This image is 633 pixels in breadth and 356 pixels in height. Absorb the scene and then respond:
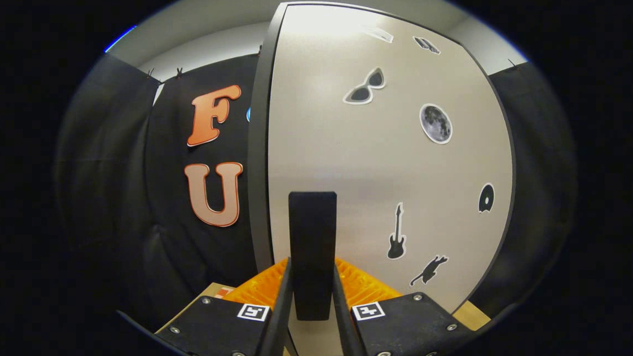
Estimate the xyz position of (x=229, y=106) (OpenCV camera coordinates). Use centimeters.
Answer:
(-40.1, -38.7, 71.2)

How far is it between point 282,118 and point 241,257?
737 mm

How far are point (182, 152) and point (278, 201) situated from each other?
832 mm

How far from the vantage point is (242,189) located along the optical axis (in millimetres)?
663

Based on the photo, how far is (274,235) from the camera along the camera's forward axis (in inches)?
5.69

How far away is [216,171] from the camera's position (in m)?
0.672

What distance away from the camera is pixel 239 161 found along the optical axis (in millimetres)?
674

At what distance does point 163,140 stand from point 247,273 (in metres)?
0.884

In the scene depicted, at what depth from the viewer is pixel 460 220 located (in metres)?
0.148

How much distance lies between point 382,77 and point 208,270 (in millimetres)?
988

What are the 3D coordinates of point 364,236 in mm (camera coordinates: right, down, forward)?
(42, 58, 144)

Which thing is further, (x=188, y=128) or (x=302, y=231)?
(x=188, y=128)

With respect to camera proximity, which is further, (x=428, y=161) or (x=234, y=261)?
(x=234, y=261)

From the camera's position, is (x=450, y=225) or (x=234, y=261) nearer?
(x=450, y=225)

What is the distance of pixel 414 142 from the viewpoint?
0.143 metres

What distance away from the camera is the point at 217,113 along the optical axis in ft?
2.321

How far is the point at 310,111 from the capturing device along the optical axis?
143mm
